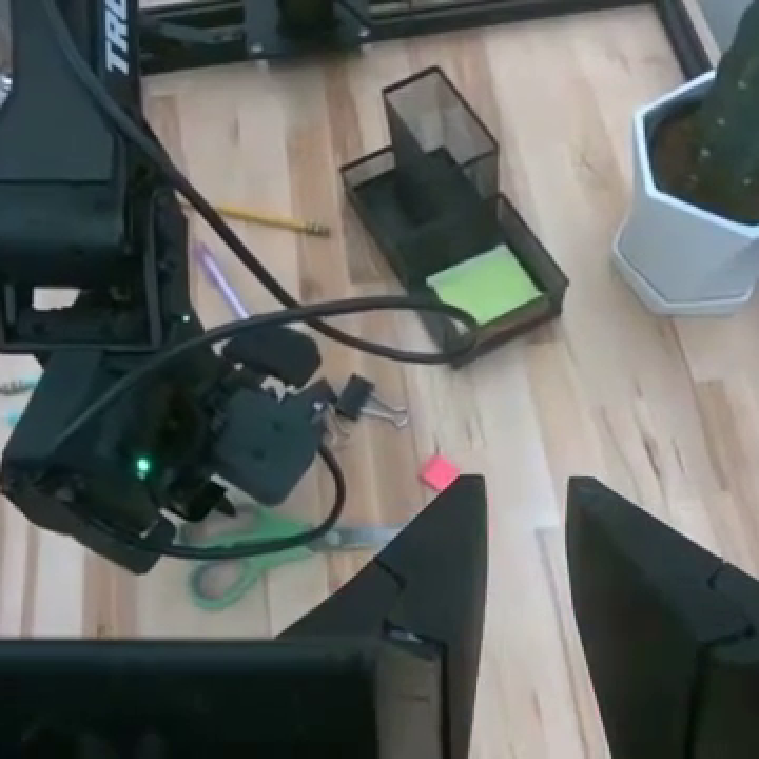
(1) If the wrist camera rolled 180 degrees about its lens axis, on which side of the pink eraser at (439,460) would the green-handled scissors at (218,591) appear, left or right?
Solution: Right.
(2) If the image were mirrored left-to-right, which side would the pink eraser at (439,460) be on relative to the green-handled scissors at (218,591), left or right?
Solution: Left.
(3) Pulling the white pot at (692,256) to centre it in the picture: is the trailing edge its left or right side?
Solution: Right.
(4) Say the white pot at (692,256) is blown leftward. Does it drift toward the middle or the edge of the image?
Solution: The middle.
